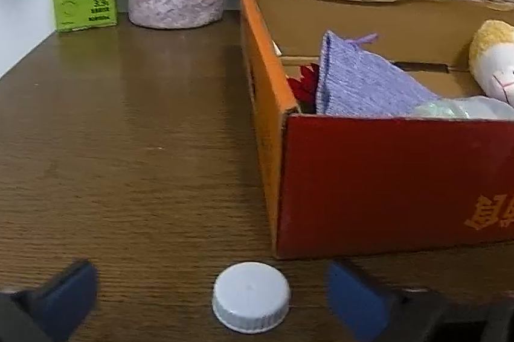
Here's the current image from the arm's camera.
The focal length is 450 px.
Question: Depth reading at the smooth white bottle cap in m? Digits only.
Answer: 0.164

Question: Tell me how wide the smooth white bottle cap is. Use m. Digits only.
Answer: 0.029

